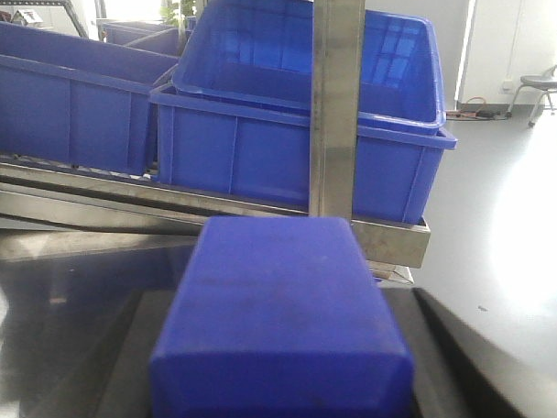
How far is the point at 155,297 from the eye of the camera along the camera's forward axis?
10.2 cm

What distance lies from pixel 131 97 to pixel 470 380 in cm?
75.5

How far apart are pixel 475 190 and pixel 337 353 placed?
3.189m

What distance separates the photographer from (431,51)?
2.614ft

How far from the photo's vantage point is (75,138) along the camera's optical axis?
77.6 cm

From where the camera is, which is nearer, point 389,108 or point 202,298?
point 202,298

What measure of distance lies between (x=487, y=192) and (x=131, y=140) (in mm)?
2698

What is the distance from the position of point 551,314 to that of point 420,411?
2012mm

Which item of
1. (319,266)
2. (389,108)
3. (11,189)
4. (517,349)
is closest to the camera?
(319,266)

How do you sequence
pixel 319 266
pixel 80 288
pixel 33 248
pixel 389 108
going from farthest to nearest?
pixel 389 108 > pixel 33 248 > pixel 80 288 > pixel 319 266

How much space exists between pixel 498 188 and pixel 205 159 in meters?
2.750

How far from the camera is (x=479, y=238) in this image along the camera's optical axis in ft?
7.752

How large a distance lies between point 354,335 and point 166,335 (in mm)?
31

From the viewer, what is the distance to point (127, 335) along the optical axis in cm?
9.0

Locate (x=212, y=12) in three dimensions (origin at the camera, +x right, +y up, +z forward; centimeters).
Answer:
(-12.1, 35.9, 82.2)

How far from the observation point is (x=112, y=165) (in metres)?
0.796

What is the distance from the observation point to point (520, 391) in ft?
0.229

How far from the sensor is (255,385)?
7.2 centimetres

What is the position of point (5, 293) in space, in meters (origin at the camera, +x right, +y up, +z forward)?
(-0.327, -0.101, 0.550)

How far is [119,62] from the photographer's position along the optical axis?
3.109ft

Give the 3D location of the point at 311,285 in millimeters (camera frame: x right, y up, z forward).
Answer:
(6, -15, 88)

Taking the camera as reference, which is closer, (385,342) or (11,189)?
(385,342)

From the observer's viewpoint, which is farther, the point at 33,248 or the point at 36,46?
the point at 36,46
